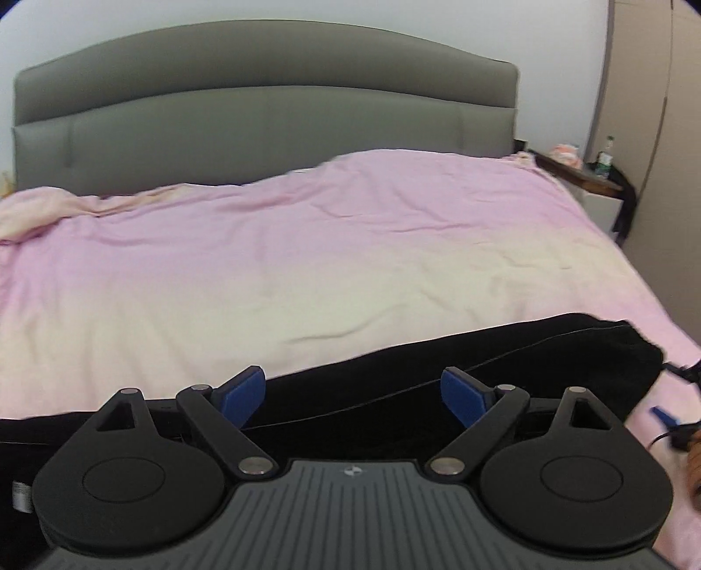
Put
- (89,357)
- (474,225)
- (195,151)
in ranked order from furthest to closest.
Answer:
1. (195,151)
2. (474,225)
3. (89,357)

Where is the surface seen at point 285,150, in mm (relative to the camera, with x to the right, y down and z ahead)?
(-189, -399, 858)

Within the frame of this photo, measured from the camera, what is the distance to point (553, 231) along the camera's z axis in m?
0.687

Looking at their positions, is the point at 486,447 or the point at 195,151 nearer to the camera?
the point at 486,447

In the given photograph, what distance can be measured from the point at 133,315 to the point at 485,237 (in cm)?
66.9

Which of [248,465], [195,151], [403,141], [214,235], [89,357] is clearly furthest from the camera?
[403,141]

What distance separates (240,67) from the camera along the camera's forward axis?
2.473 feet

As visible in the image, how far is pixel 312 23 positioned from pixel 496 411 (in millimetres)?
1119

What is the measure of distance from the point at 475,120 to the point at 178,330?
113.4cm

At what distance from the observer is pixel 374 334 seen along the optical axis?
45.3 cm

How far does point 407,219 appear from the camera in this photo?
0.675 metres

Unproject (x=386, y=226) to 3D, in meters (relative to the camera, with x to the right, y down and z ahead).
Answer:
(0.073, -0.133, 0.664)

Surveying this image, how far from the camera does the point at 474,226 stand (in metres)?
0.672

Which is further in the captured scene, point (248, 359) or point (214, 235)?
point (214, 235)

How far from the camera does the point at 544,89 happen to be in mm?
1156

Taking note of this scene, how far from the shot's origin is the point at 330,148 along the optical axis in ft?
2.922

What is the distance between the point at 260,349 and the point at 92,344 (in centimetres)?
25.1

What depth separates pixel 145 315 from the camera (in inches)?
16.22

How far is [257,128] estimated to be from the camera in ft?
2.691

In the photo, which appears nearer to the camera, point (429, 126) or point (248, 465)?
point (248, 465)

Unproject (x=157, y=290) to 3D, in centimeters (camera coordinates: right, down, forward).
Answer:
(-30.9, 0.0, 45.4)

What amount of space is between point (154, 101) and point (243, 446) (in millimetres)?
1032

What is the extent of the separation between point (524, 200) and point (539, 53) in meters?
1.008
